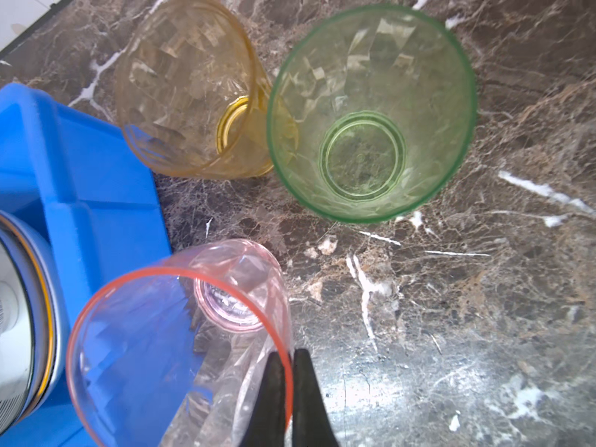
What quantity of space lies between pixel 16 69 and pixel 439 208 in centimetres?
47.2

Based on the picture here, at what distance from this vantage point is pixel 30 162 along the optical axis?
0.204 m

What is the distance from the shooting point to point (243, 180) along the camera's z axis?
21.7 centimetres

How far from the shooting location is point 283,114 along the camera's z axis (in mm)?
122

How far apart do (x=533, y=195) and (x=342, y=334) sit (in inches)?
6.22

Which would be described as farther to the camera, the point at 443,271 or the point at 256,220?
the point at 256,220

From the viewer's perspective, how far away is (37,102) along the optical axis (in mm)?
144

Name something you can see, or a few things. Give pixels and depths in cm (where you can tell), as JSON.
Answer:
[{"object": "pink tumbler", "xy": [180, 340]}, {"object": "green tumbler", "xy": [369, 116], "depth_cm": 18.9}, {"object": "yellow tumbler", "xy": [187, 88]}]

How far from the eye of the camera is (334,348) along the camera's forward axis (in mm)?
204

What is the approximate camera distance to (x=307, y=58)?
0.115 m

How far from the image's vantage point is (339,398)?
0.205 meters

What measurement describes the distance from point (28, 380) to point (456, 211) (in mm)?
359

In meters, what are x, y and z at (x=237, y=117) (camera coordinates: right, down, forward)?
(-0.052, -0.086, 0.215)

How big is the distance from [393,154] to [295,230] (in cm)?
9.2

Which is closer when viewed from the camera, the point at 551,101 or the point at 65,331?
the point at 551,101

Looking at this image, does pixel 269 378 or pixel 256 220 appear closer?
pixel 269 378

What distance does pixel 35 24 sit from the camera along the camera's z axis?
29.4 centimetres

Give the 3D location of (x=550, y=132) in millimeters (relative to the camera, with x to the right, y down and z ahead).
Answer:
(161, -55, 165)
